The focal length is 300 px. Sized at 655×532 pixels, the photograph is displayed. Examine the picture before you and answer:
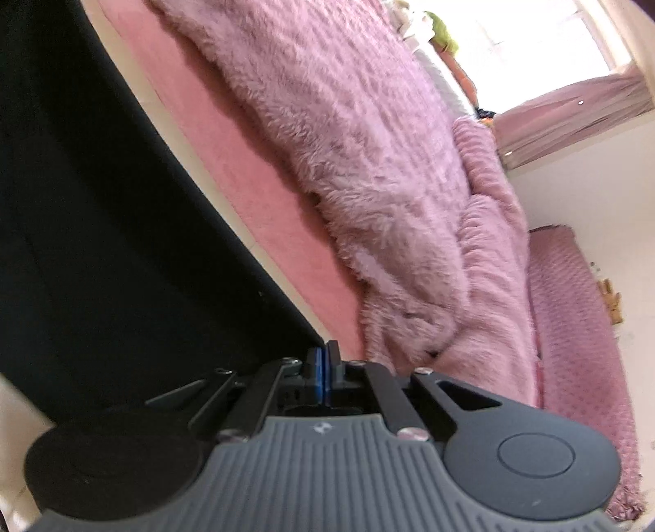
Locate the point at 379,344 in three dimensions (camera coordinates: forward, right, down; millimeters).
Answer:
(342, 61, 81)

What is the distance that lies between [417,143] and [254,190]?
49.7 centimetres

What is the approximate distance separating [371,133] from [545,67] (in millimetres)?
2533

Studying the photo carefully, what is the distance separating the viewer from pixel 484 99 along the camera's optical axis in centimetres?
186.3

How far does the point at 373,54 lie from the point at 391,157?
1.890 ft

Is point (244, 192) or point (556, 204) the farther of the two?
point (556, 204)

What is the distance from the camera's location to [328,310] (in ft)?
1.09

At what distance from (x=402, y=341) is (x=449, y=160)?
816mm

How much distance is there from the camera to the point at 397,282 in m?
0.34

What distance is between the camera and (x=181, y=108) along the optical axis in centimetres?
25.6

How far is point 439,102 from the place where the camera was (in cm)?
140.3

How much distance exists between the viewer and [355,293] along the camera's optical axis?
0.36 metres

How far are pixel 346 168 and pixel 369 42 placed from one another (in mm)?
760

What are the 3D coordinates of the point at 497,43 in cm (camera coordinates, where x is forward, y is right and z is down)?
(160.0, 135.5, -183.6)

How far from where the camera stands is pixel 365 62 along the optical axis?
0.58m

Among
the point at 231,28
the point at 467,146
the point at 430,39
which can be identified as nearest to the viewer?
the point at 231,28

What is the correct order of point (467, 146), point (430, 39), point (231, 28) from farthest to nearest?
point (430, 39), point (467, 146), point (231, 28)

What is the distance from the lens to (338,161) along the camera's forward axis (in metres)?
0.31

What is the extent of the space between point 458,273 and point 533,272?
159.6 centimetres

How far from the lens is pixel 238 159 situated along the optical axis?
11.60 inches

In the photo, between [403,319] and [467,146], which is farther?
[467,146]

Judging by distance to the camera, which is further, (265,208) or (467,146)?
(467,146)

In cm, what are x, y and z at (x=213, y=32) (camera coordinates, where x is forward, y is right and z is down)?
(24.1, -12.6, -26.9)
